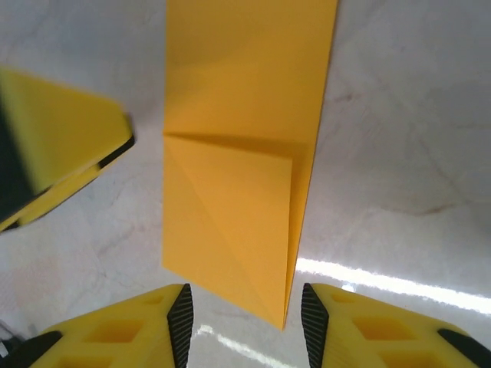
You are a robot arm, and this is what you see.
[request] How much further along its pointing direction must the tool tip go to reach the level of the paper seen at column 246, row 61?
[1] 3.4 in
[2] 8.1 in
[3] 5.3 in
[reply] 1
